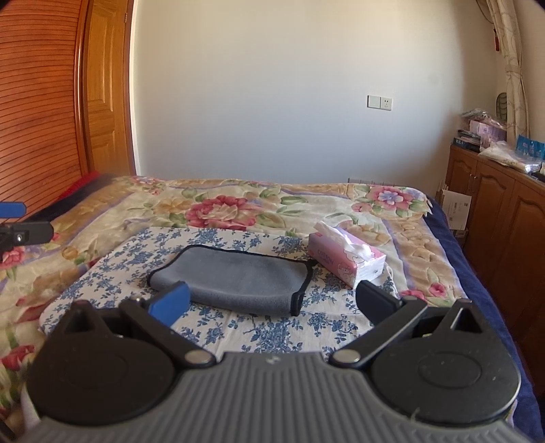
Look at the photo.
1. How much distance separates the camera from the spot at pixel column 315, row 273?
approximately 20.3 in
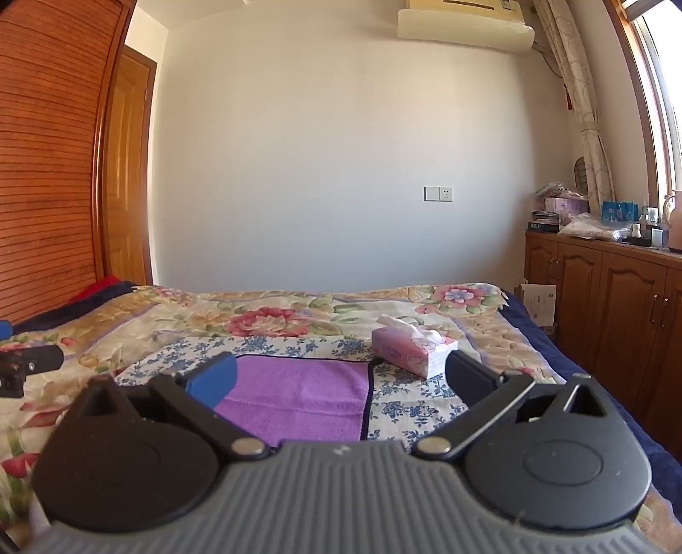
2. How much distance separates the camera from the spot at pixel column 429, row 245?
approximately 70.6 in
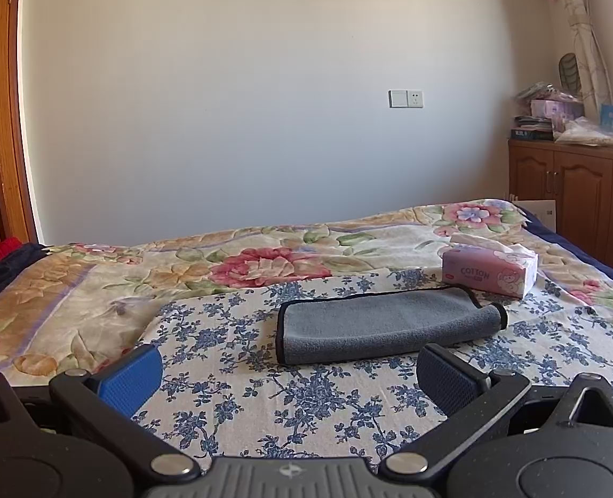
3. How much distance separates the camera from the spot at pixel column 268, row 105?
approximately 67.6 in
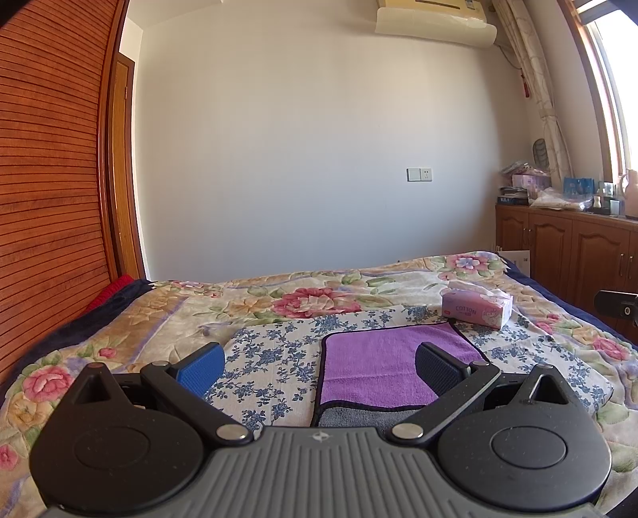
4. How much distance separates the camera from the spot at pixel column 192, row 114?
approximately 63.3 in
